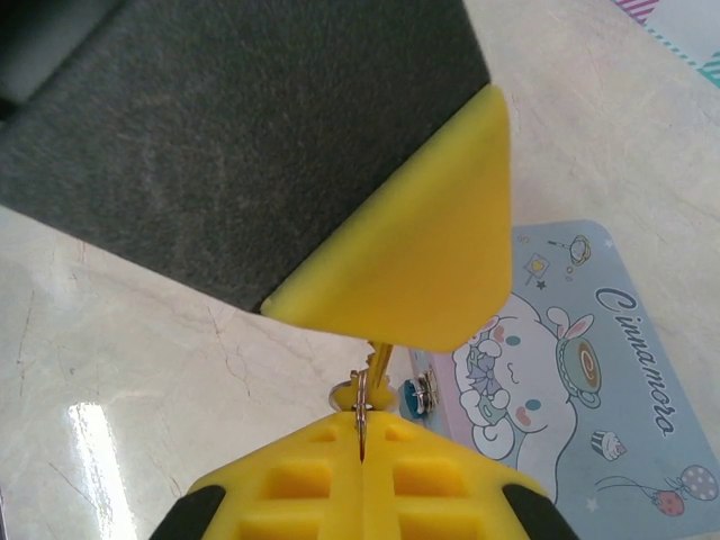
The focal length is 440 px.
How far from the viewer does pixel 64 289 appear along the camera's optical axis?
1.062 ft

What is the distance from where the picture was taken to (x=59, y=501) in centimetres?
26.2

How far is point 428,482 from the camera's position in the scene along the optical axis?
0.236 ft

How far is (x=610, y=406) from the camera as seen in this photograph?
227mm

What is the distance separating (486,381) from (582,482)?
2.47 inches

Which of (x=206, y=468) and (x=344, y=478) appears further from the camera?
(x=206, y=468)

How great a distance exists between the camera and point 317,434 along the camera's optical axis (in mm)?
81

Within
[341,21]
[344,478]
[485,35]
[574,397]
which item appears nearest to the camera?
[341,21]

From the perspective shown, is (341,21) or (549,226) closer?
(341,21)

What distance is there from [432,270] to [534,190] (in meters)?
0.367

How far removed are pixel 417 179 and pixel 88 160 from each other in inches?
1.33

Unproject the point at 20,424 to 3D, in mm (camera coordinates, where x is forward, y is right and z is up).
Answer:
(280, -214, -98)

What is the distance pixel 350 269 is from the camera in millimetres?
49

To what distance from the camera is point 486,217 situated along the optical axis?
0.055m

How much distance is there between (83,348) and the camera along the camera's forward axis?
305 millimetres

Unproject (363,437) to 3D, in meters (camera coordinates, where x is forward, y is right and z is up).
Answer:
(0.079, 0.002, -0.030)

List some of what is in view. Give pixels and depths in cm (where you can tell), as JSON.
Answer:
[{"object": "cartoon tin", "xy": [585, 384], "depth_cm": 23.2}, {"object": "padlock", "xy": [422, 388], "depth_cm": 26.0}, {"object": "little ring", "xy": [361, 394]}]

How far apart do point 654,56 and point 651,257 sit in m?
0.264
